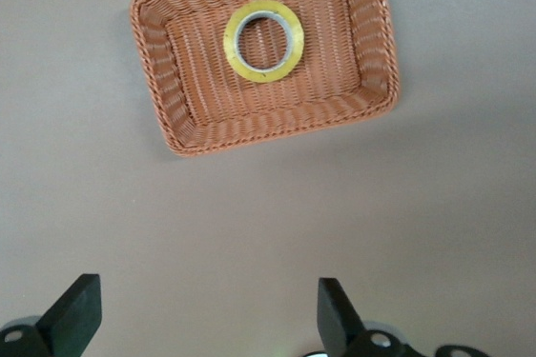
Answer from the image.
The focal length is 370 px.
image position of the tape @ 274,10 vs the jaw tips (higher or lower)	higher
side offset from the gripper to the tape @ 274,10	right: 65mm
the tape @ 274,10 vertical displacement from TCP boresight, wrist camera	up: 233mm
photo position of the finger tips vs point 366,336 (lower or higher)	higher
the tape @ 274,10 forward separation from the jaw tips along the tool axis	361mm
